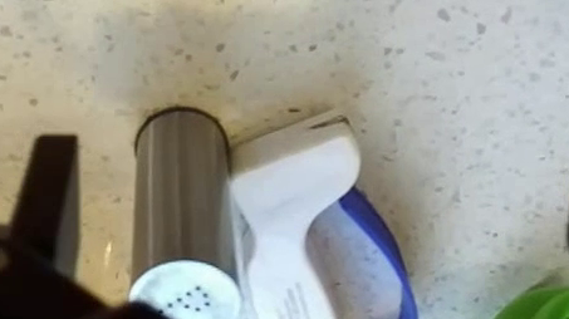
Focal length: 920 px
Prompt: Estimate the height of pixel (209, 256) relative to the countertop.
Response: 0.075 m

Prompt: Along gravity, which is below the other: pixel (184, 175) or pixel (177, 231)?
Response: pixel (184, 175)

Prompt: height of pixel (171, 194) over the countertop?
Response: 0.044 m

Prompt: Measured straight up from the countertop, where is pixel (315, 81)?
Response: 0.000 m

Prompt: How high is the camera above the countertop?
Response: 0.275 m

